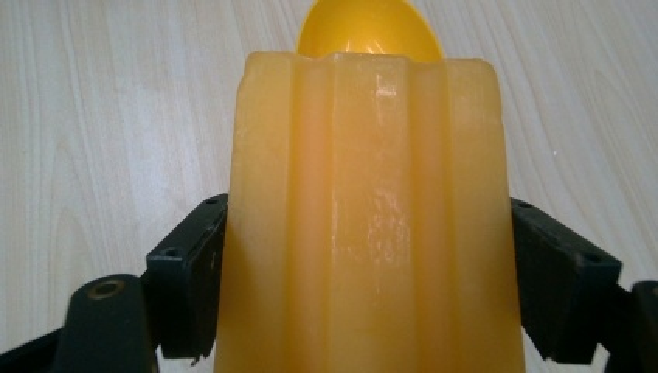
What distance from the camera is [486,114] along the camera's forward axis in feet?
0.267

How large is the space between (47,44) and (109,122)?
7.0 centimetres

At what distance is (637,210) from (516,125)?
0.093m

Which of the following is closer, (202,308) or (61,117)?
(202,308)

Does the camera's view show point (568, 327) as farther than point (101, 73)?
No

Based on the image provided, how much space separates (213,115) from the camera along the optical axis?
0.700 ft

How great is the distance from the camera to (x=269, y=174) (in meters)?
0.078

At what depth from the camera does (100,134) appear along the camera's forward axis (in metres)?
0.208

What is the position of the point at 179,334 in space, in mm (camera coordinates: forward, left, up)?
(66, 29, -29)

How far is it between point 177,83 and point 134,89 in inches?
1.08

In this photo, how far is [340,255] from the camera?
0.241ft

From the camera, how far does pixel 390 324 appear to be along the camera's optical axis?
0.071 meters

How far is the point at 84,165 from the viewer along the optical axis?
0.203 m

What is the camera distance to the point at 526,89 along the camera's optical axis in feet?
0.747

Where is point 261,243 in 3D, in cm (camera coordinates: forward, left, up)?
(7.5, 1.5, -1.3)

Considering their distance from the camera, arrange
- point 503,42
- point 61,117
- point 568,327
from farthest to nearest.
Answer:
point 503,42 → point 61,117 → point 568,327

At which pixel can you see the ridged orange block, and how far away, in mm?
[365,226], 75 mm

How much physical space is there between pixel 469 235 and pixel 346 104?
0.041 m
